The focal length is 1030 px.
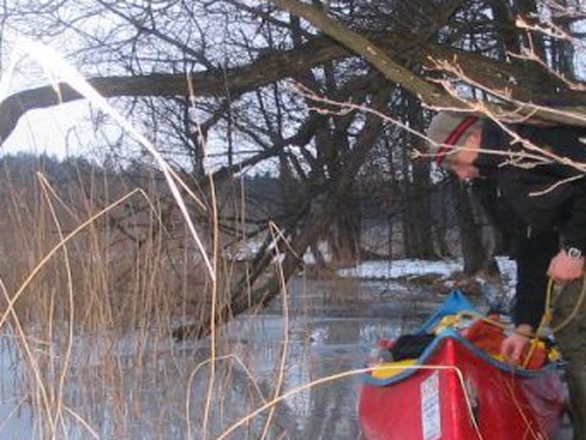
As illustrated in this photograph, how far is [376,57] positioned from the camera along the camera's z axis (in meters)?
4.27

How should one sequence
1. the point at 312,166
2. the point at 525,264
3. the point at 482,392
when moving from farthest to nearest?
the point at 312,166, the point at 525,264, the point at 482,392

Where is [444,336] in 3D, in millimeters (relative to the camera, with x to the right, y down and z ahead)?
(522, 401, 3500)

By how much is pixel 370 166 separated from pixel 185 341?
702cm

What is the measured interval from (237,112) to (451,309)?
504 cm

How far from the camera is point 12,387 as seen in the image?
5.13 m

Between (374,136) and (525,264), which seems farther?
(374,136)

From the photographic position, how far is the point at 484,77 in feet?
16.6

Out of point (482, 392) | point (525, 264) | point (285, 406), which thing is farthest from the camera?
point (285, 406)

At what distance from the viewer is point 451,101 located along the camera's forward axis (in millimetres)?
3723

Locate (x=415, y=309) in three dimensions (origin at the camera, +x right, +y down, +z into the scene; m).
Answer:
(1.36, 0.99, 11.28)

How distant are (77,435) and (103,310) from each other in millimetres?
535

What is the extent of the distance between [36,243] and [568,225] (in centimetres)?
225

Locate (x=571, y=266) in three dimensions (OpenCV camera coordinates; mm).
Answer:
(1009, 167, 3677)

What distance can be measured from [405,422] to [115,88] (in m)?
2.58

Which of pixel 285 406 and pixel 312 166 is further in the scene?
pixel 312 166

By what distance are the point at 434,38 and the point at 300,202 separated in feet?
4.44

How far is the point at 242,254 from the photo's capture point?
7.40 meters

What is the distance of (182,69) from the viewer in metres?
7.10

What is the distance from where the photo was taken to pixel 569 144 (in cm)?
366

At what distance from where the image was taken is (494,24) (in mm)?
5872

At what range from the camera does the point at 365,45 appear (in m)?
4.37

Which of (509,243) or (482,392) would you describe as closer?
(482,392)
